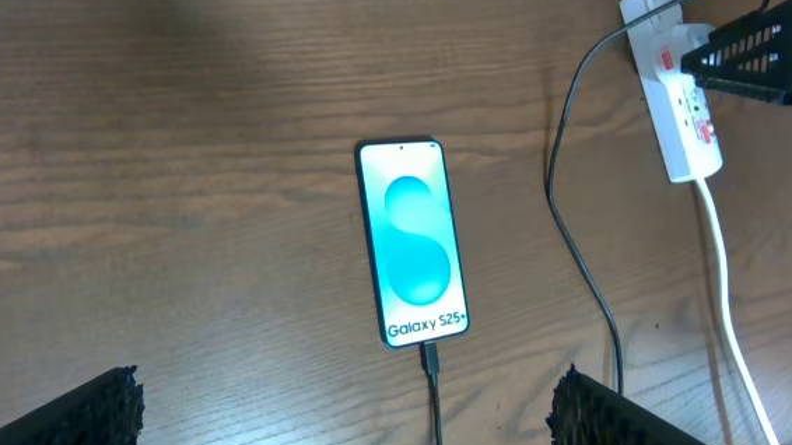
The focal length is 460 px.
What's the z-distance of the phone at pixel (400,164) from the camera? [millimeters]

359 mm from the camera.

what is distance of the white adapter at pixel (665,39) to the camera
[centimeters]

I'd say 43.8 cm.

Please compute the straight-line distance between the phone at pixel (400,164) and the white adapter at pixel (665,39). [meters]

Roughly 0.309 m in a straight line.

